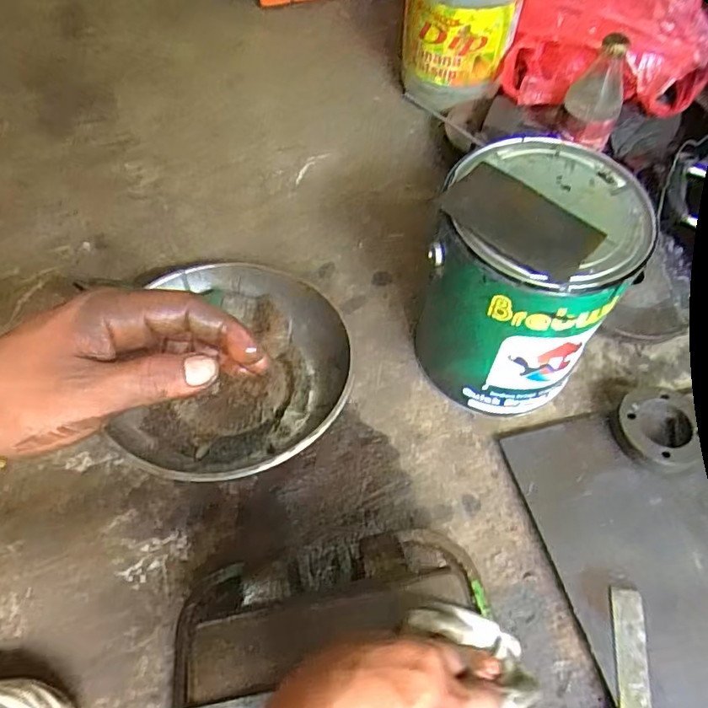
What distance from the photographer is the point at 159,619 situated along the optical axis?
1.583ft

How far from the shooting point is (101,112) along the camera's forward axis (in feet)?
2.934

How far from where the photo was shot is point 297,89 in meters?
0.888

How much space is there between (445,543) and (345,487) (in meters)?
0.112

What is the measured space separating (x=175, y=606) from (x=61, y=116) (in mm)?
786

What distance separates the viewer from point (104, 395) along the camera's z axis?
23.6cm

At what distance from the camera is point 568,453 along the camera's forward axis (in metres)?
0.559

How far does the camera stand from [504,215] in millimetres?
437

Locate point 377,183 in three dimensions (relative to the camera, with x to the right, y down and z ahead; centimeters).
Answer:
(3.1, -23.0, 77.8)

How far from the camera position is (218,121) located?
85.2 cm

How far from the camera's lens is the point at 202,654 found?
0.351 m

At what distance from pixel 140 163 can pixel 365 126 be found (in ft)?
1.044

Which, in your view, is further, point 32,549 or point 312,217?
point 312,217

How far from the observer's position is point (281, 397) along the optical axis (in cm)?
58.7

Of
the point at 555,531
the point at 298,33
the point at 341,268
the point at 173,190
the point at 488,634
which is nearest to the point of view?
the point at 488,634

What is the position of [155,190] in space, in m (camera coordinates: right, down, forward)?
(-0.264, -0.218, 0.769)

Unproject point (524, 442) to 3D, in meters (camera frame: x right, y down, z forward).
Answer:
(0.168, 0.087, 0.569)

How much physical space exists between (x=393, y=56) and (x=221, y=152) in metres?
0.302

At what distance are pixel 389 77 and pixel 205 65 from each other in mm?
307

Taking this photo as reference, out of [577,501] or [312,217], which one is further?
[312,217]

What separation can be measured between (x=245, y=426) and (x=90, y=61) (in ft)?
2.575

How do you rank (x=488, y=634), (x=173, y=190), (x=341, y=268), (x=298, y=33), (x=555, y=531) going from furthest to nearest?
(x=298, y=33) → (x=173, y=190) → (x=341, y=268) → (x=555, y=531) → (x=488, y=634)

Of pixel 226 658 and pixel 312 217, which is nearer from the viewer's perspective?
pixel 226 658
